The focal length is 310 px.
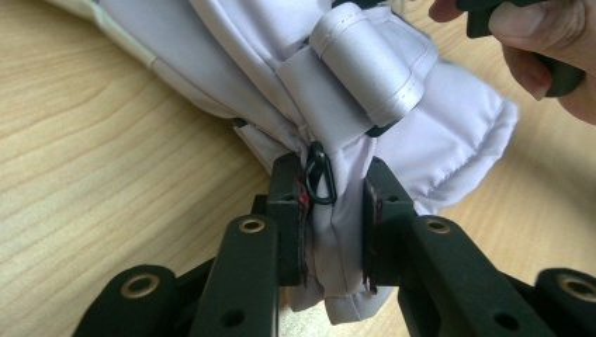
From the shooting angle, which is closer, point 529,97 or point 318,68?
point 318,68

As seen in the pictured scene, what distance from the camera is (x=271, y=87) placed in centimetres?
9.1

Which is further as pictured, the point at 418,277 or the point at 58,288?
the point at 58,288

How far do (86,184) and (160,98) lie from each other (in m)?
0.046

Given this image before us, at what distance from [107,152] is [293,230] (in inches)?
3.25

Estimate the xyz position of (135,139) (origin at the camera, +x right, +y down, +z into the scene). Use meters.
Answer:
(-0.064, -0.011, 0.120)

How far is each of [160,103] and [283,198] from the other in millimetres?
84

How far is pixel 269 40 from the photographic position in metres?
0.090

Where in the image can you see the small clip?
[318, 174]

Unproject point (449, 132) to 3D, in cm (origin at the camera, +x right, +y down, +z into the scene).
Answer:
(5.9, -1.4, 12.0)

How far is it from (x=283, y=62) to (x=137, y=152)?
7.0 centimetres

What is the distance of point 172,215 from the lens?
0.371ft

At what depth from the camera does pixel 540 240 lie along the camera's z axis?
0.607ft

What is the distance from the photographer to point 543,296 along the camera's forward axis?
57 mm

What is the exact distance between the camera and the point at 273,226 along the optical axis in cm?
7.1

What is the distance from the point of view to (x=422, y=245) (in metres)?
0.066

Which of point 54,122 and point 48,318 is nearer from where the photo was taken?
point 48,318

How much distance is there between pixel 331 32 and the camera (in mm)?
77
